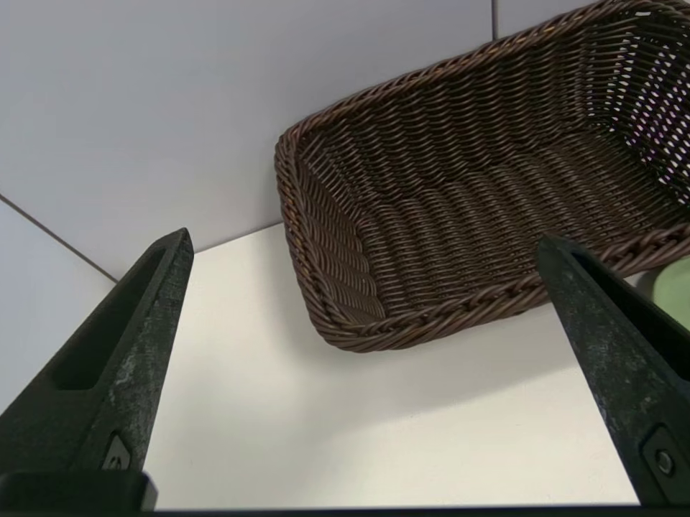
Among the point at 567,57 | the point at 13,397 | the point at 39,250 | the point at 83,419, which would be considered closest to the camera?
the point at 83,419

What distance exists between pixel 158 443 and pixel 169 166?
22.3cm

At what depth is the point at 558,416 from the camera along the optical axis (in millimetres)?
296

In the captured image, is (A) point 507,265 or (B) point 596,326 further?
(A) point 507,265

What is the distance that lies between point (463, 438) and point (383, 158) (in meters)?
0.219

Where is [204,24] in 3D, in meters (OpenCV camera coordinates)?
(-0.090, -0.149, 0.290)

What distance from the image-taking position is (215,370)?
38.4 cm

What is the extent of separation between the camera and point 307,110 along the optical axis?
1.175 ft

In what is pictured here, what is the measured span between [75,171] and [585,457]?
1.347ft

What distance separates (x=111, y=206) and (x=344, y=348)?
262 mm

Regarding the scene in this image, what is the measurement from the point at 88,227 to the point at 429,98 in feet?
1.030

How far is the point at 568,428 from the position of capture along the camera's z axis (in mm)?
291

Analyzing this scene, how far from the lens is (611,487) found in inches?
10.61

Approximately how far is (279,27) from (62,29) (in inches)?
5.23

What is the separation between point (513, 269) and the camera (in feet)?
1.125

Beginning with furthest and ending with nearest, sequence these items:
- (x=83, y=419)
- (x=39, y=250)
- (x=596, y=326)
(x=39, y=250) > (x=596, y=326) > (x=83, y=419)

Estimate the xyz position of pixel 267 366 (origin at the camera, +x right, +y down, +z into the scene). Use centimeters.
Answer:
(-6.3, 8.7, 37.3)

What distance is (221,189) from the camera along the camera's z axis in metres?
0.404

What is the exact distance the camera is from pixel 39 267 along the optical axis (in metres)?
0.377

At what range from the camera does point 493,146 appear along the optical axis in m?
0.391

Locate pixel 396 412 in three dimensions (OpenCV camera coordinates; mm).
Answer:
(36, 107, 325)

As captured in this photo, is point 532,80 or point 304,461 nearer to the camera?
point 304,461

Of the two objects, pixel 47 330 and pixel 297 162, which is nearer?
pixel 297 162
